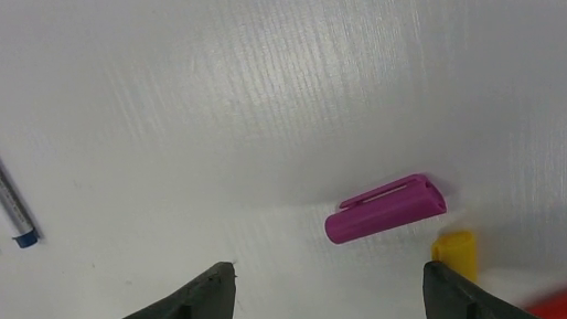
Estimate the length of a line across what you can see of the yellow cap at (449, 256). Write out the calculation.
Physical span ≈ 1.5 cm
Endpoints: (431, 256), (475, 256)
Span in the image = 475 - 431 = 44 px
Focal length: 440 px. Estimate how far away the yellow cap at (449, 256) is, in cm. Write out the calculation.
Depth = focal length × physical span / span in the image = 440 × 1.5 / 44 = 15.0 cm
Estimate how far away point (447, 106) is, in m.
0.127
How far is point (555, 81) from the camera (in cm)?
11.4
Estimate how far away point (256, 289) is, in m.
0.192
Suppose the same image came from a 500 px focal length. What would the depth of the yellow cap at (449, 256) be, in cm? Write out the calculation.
Depth = focal length × physical span / span in the image = 500 × 1.5 / 44 = 17.0 cm
